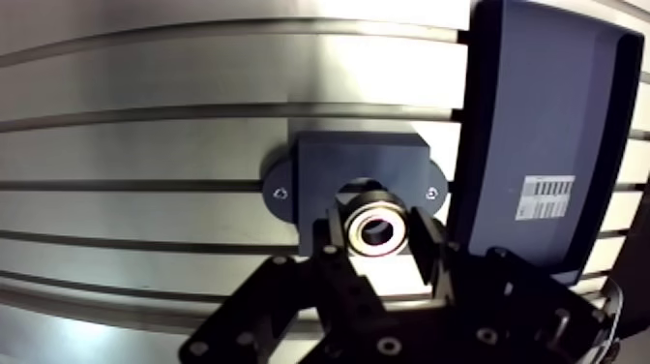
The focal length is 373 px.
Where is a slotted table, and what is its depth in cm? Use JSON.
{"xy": [145, 136], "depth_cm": 21.9}
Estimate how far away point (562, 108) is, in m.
0.21
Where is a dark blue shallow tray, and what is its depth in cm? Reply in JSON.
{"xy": [546, 116], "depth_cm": 21.2}
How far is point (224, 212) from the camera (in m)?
0.24
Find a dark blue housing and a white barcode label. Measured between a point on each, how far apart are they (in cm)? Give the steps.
Dark blue housing: pixel (339, 160), depth: about 20.3 cm
White barcode label: pixel (546, 197), depth: about 23.9 cm
Offset across the image: about 16.3 cm
Depth offset = 23.9 - 20.3 = 3.6 cm
Straight-line distance = sqrt(offset across the image^2 + depth offset^2) = sqrt(16.3^2 + 3.6^2) = 16.7 cm
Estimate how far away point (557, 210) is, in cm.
24.4
